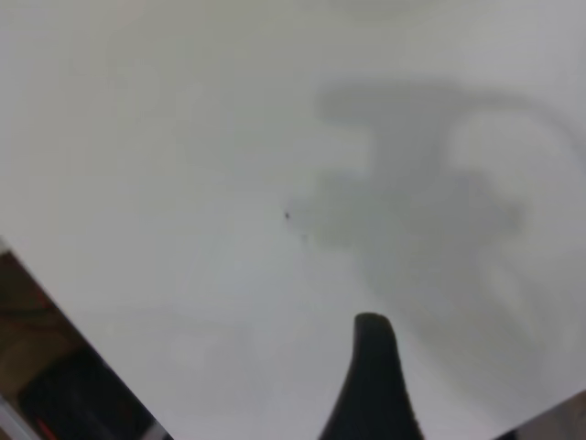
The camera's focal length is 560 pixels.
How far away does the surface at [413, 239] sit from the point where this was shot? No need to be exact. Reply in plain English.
The camera is separated from the surface at [413, 239] by 42 cm.
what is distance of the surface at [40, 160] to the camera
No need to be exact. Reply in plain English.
Seen from the camera, the surface at [40, 160] lies at a depth of 47 cm.
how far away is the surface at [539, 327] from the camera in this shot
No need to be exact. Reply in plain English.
Measured from the camera, the surface at [539, 327] is 41 cm away.
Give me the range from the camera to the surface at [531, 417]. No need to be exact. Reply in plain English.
The camera sees the surface at [531, 417] at a depth of 43 cm.
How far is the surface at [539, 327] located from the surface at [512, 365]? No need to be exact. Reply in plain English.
distance from the surface at [539, 327] to the surface at [512, 365] is roughly 4 cm
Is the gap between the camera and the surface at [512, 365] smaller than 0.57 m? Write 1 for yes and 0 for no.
1
